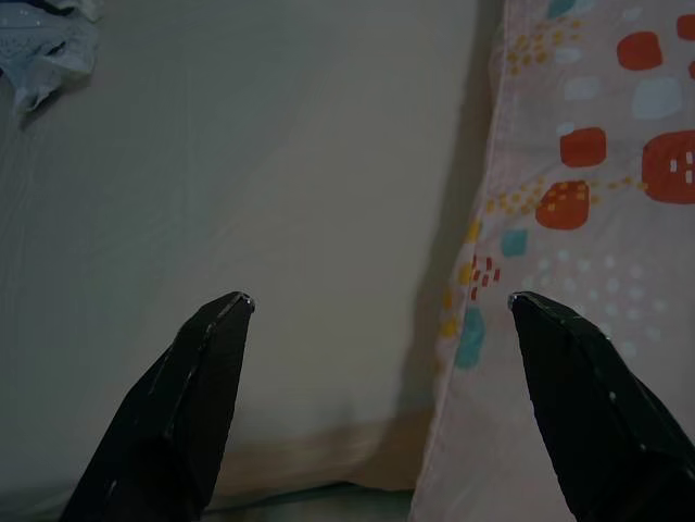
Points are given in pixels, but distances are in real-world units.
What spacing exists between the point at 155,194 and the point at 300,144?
0.188 metres

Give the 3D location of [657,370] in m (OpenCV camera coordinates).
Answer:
(0.145, 0.052, 0.207)

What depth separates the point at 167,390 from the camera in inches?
2.81

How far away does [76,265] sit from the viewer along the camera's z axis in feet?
1.685

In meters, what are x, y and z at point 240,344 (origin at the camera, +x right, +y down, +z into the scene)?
(-0.026, 0.020, 0.104)

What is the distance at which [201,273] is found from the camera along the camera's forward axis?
0.458 m

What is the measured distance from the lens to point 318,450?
361mm

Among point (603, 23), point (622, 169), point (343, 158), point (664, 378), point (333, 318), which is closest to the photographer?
point (664, 378)

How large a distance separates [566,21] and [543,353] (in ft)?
1.102

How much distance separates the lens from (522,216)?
0.270 meters

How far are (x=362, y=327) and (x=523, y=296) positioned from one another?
28.0cm

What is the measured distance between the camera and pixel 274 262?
44.0 centimetres

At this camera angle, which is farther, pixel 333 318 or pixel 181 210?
pixel 181 210

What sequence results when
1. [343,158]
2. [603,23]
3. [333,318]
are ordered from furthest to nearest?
[343,158] → [333,318] → [603,23]

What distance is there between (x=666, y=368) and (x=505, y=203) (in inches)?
4.92

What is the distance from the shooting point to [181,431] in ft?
0.226

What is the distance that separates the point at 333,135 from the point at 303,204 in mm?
100

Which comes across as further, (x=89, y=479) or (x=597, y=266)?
(x=597, y=266)

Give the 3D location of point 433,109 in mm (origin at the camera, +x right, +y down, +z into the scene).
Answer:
(93, -168, 495)

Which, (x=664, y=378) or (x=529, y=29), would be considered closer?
(x=664, y=378)

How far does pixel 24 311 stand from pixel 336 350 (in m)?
0.378

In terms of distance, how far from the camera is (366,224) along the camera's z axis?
435 millimetres

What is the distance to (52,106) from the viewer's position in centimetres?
70.5
